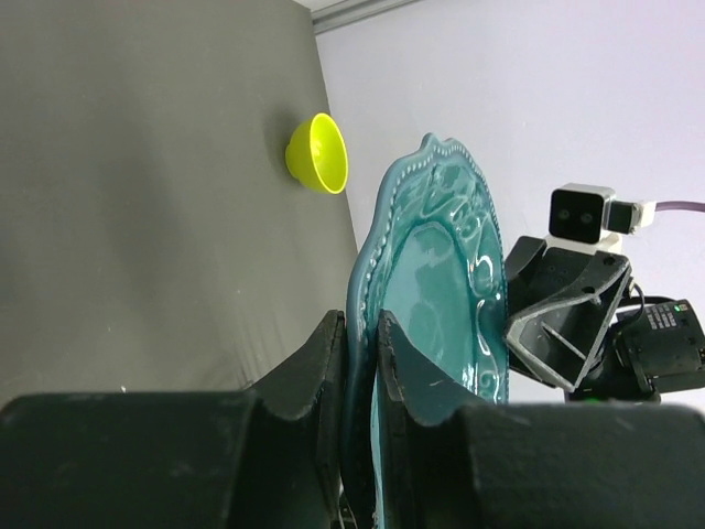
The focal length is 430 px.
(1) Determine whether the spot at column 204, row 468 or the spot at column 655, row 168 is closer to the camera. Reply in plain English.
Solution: Between the spot at column 204, row 468 and the spot at column 655, row 168, the one that comes first in depth is the spot at column 204, row 468.
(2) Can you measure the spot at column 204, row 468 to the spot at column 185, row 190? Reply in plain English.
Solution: The Euclidean distance from the spot at column 204, row 468 to the spot at column 185, row 190 measures 43.8 cm.
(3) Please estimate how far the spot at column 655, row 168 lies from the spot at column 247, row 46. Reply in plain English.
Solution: Taking depth into account, the spot at column 655, row 168 and the spot at column 247, row 46 are 61.3 cm apart.
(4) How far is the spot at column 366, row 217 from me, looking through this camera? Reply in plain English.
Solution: Relative to the camera, the spot at column 366, row 217 sits at a depth of 82.3 cm.
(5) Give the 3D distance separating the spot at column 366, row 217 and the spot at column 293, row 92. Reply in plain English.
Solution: The distance of the spot at column 366, row 217 from the spot at column 293, row 92 is about 27.2 cm.
